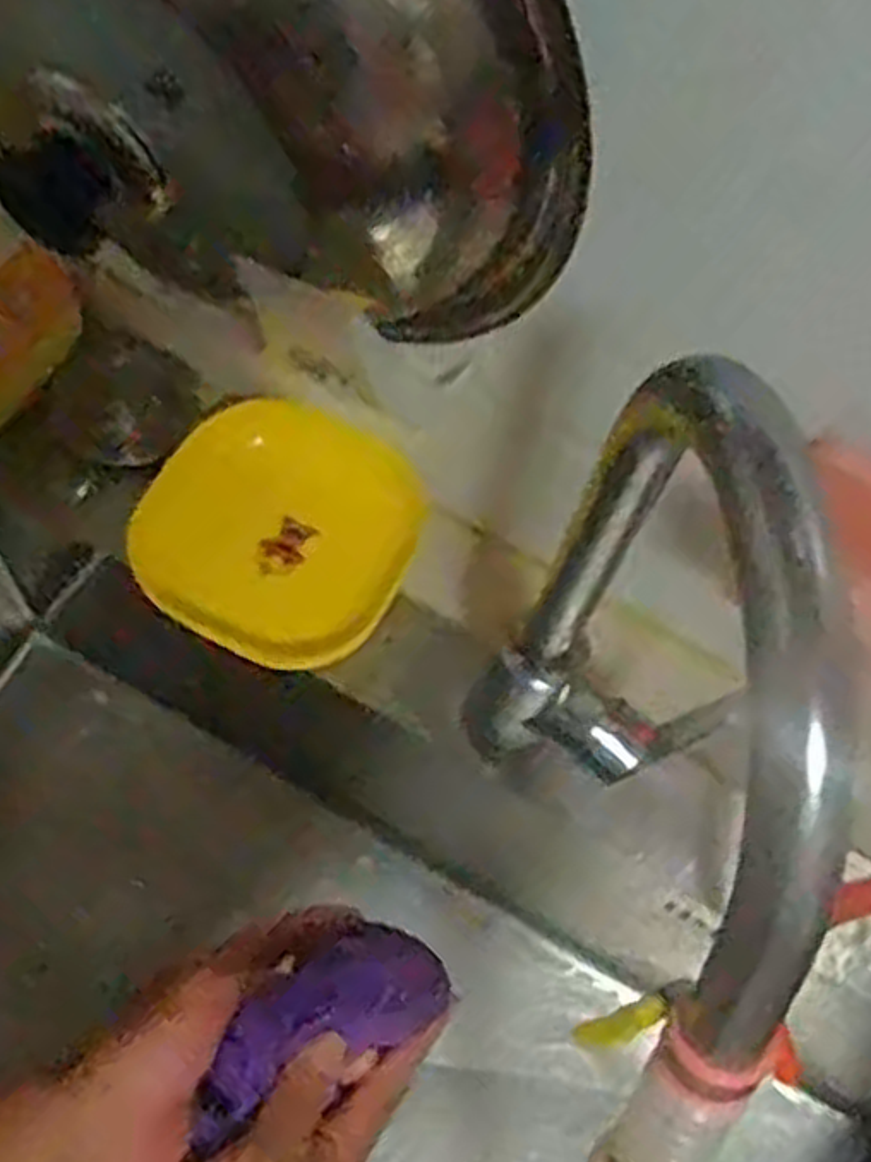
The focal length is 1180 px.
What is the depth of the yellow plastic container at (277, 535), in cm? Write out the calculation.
Edge pixels: (161, 469), (398, 594)
True size ≈ 14.6 cm
Size in pixels = sqrt((398 - 161)^2 + (594 - 469)^2) = 268 px
Depth = focal length * true size / size in pixels = 1180 * 14.6 / 268 = 64.3 cm
